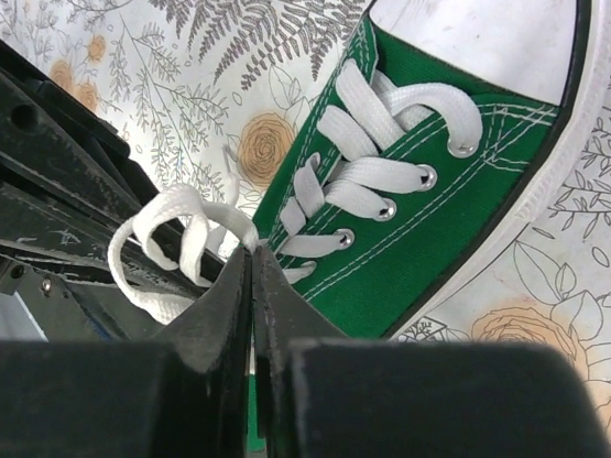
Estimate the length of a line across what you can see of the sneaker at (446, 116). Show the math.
Actual size ≈ 8.4 cm
Edges: (343, 59), (561, 180)
Apparent size = sqrt((561 - 343)^2 + (180 - 59)^2) = 249 px
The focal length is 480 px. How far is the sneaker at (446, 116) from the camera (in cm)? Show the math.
Depth = focal length * actual size / apparent size = 480 * 8.4 / 249 = 16.2 cm
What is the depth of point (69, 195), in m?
0.141
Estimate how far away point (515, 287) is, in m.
0.181
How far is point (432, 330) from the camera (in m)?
0.201
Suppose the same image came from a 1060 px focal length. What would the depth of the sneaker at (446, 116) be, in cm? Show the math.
Depth = focal length * actual size / apparent size = 1060 * 8.4 / 249 = 35.8 cm
